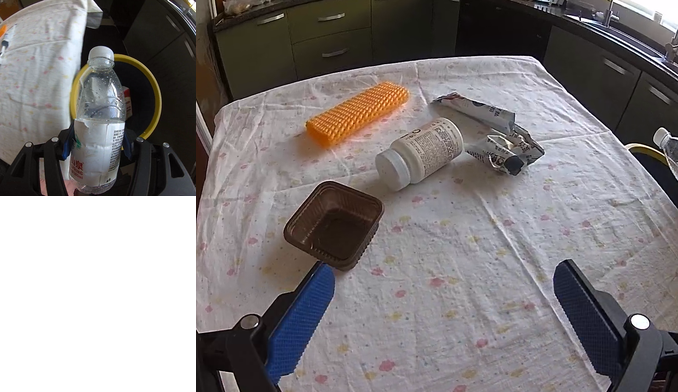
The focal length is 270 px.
What's the distance to the white pill bottle near column 421, row 156 from the camera position? Say it as you would aloud. ten inches
What's the distance to the orange ridged block near column 357, row 114 from the camera position? Say it as you would aloud. twelve inches
What's the distance to the brown plastic tray near column 334, row 226 from the camera position? Say it as you would aloud. nine inches
What's the distance to the table near column 444, row 341 from the camera position? Say it as you would aloud. seven inches
What's the distance to point column 321, row 29 from the camera position? Say it as you would aloud. forty-five inches
